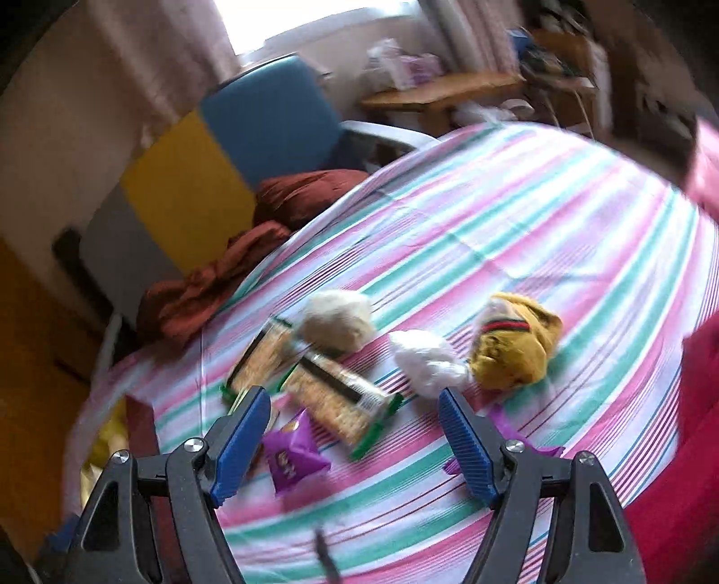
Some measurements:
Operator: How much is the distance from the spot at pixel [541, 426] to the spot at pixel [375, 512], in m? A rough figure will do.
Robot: About 0.13 meters.
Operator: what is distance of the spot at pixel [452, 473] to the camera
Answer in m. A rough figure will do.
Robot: I'd estimate 0.15 meters.
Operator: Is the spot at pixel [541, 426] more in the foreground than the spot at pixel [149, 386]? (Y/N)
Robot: Y
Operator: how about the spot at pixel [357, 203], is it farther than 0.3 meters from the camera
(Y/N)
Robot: Y
